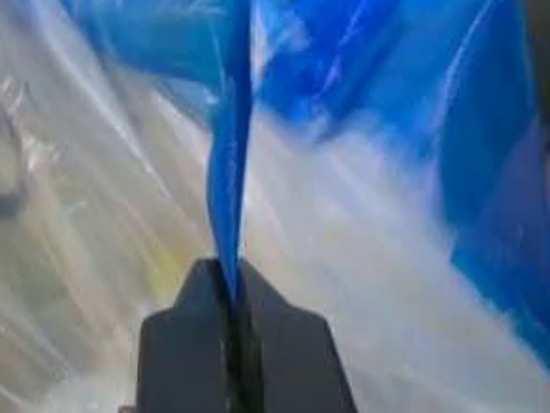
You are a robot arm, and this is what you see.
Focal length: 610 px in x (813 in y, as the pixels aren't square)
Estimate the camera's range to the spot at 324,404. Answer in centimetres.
9.9

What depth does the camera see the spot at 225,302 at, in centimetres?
12.5

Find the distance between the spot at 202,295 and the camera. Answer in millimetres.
125

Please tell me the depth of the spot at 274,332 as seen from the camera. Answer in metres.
0.113

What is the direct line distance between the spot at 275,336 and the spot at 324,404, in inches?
0.7

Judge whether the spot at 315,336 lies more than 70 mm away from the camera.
Yes

